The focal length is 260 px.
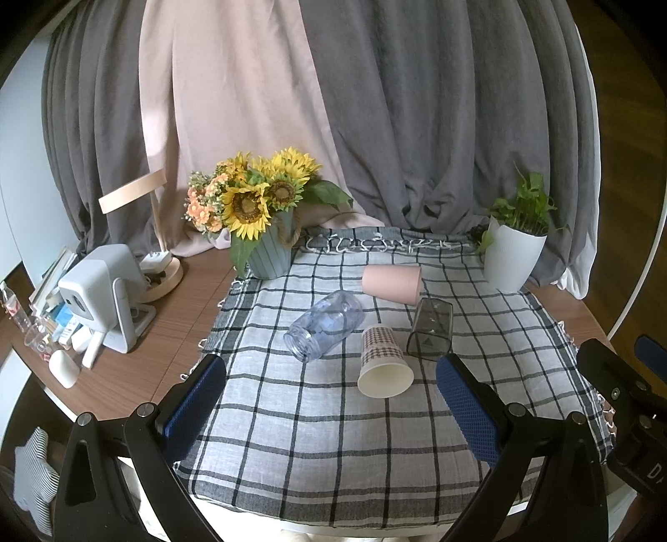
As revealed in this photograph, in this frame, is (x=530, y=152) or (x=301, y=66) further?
(x=301, y=66)

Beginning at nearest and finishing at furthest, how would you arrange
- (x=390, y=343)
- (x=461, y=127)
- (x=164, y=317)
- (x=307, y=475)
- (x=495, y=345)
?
(x=307, y=475), (x=390, y=343), (x=495, y=345), (x=461, y=127), (x=164, y=317)

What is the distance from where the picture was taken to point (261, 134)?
52.1cm

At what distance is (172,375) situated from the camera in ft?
1.158

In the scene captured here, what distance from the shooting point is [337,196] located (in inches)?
21.10

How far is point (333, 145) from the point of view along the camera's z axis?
0.581 m

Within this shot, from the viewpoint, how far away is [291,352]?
0.383 metres

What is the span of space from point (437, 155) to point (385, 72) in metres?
0.227

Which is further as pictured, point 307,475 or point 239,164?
point 239,164

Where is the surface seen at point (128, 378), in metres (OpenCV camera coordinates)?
(-0.371, 0.176, 0.333)

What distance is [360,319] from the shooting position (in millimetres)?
447

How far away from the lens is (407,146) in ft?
1.624

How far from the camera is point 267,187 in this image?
38.5cm

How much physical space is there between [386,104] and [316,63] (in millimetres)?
216

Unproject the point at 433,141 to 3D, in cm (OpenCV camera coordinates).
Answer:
(24.0, -33.0, 49.5)

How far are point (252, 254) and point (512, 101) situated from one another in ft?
2.212

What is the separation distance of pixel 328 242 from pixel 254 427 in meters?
0.471
